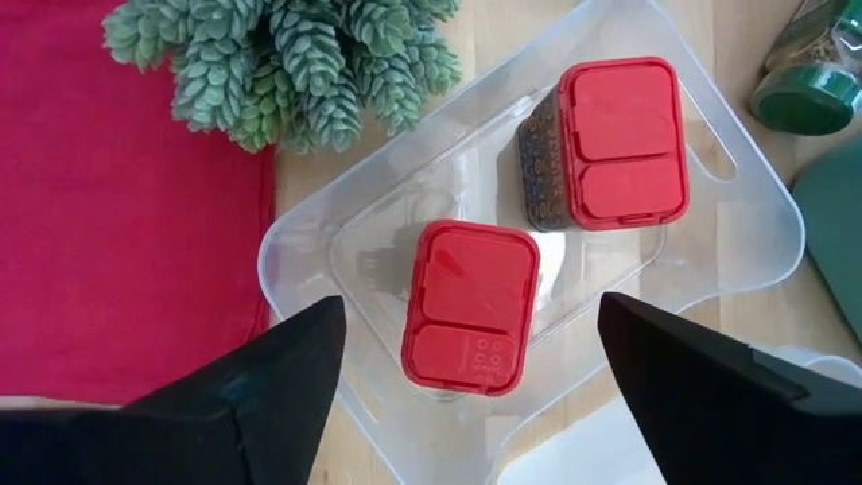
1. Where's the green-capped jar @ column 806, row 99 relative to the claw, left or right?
It's right for the green-capped jar @ column 806, row 99.
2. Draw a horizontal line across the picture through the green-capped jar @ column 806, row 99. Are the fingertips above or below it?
In the picture, the fingertips are below the green-capped jar @ column 806, row 99.
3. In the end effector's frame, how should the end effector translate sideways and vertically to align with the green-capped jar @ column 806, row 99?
Go 183 millimeters to the right and 46 millimeters up.
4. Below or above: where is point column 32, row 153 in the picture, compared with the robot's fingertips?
In the picture, point column 32, row 153 is above the robot's fingertips.
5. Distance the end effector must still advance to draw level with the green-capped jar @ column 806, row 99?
About 138 millimeters, forward only.
